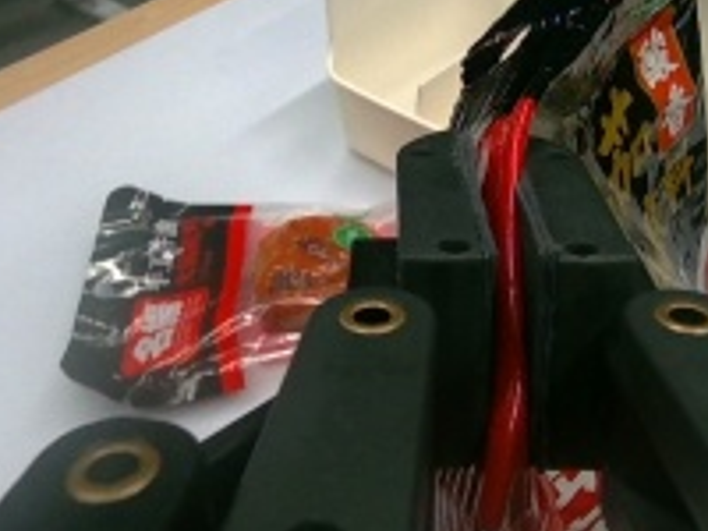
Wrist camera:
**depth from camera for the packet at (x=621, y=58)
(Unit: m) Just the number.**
0.138

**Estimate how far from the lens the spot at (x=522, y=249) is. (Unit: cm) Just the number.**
9.3

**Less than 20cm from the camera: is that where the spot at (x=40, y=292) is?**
no

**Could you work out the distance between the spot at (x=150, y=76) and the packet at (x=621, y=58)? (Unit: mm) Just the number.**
391

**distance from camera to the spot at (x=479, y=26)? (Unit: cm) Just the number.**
45.2

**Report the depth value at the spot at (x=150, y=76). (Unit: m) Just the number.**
0.479

